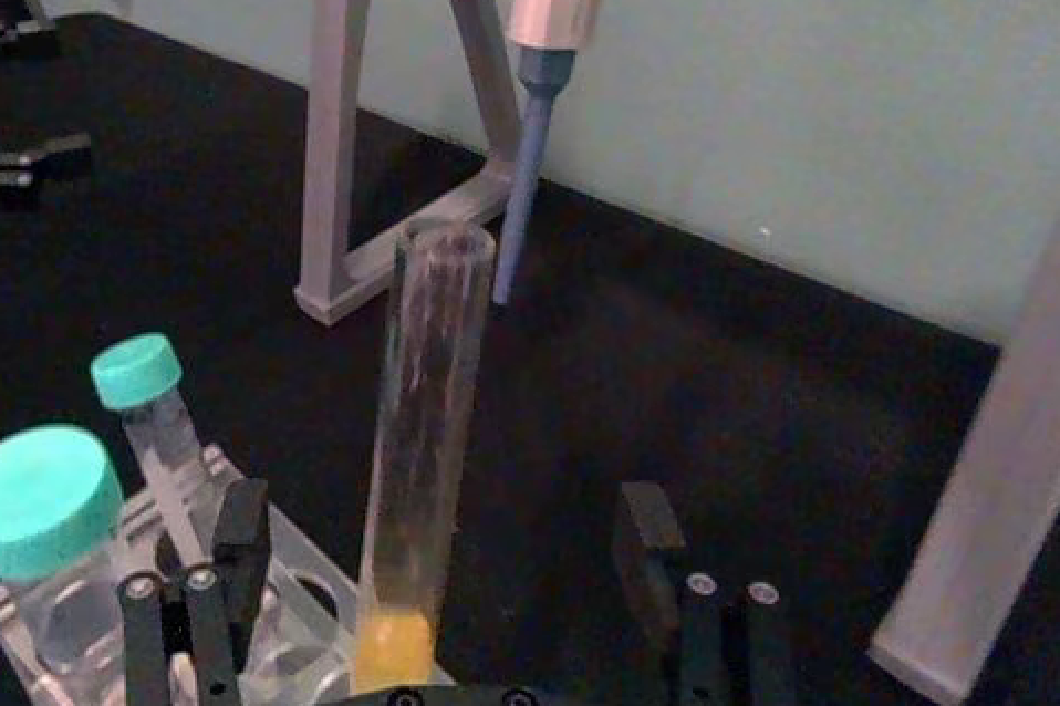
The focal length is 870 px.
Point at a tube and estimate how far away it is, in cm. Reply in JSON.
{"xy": [437, 310], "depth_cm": 15.3}
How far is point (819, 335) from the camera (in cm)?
39.0
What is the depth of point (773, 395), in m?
0.36
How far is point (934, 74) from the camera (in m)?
0.35
